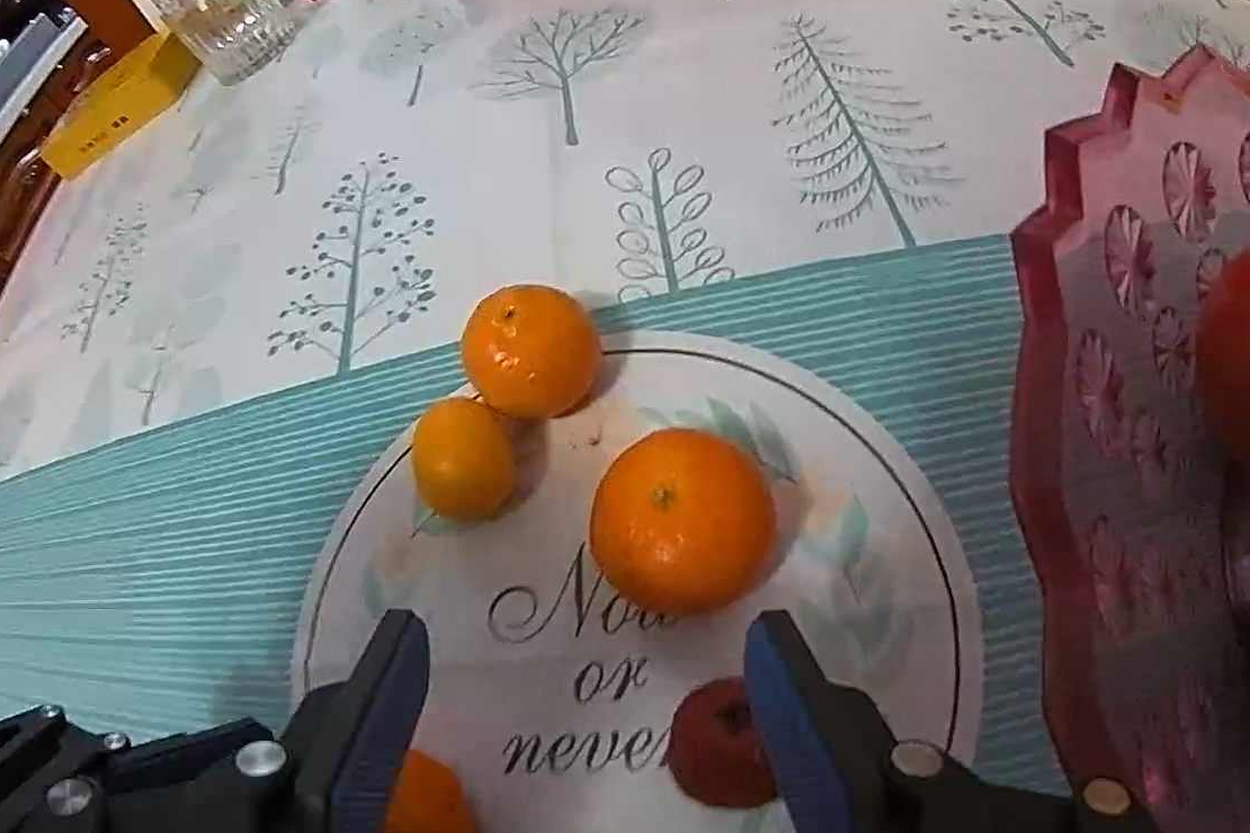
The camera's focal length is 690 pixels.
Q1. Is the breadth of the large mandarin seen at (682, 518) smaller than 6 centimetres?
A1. Yes.

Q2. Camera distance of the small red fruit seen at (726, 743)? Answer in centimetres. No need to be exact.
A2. 14 centimetres.

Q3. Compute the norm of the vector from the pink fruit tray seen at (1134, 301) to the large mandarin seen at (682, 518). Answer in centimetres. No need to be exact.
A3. 13 centimetres.

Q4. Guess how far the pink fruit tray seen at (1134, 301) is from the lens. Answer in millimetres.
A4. 129 millimetres.

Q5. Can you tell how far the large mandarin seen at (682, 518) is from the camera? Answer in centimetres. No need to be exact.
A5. 15 centimetres.

